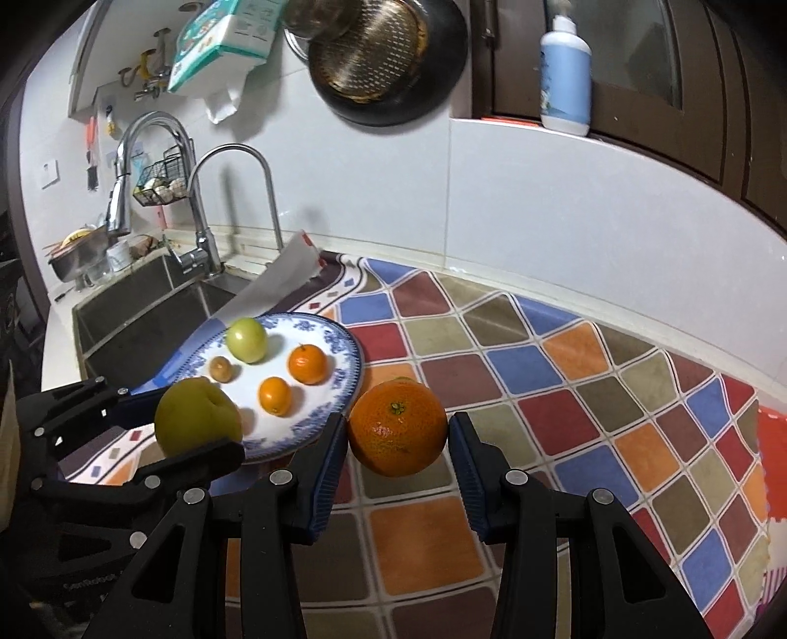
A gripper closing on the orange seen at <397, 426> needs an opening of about 0.04 metres.
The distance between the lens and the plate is 0.24 metres.
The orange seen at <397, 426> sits 0.11 metres from the camera.
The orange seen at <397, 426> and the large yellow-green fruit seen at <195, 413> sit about 0.09 metres from each other.
